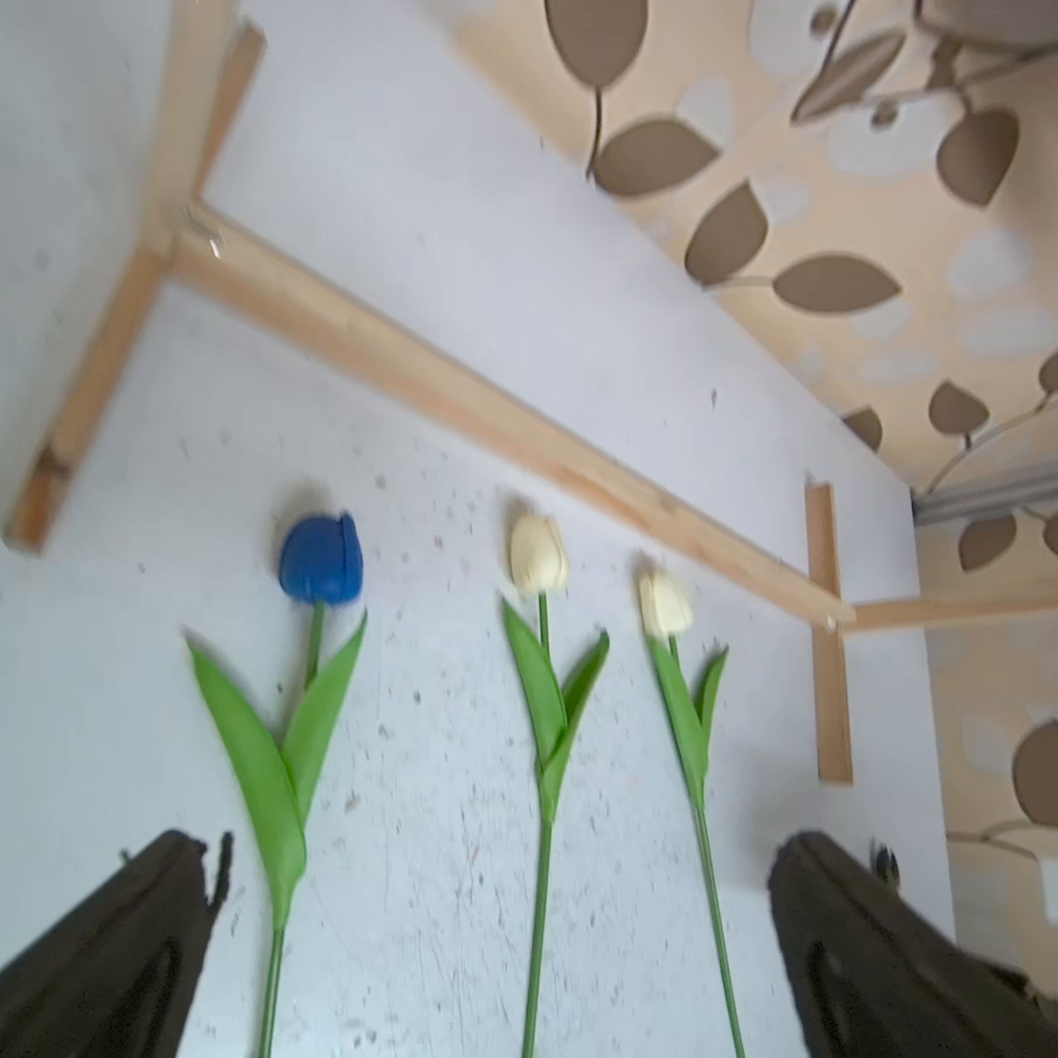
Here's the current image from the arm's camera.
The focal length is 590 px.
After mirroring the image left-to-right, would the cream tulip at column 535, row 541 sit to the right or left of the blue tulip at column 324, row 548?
left
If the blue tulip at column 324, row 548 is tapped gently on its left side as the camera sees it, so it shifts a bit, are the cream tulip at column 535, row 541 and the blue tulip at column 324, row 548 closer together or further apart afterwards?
closer together
